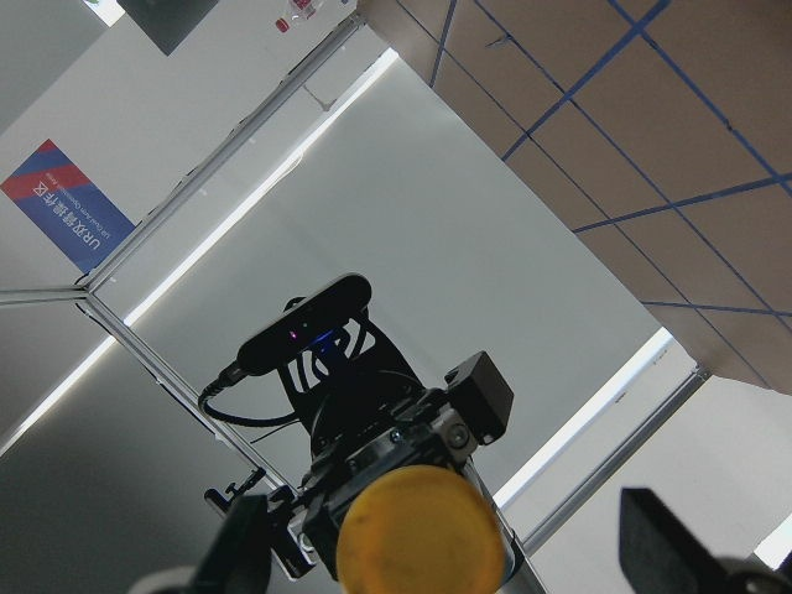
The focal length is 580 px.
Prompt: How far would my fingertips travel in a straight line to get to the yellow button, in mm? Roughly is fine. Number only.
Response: 32

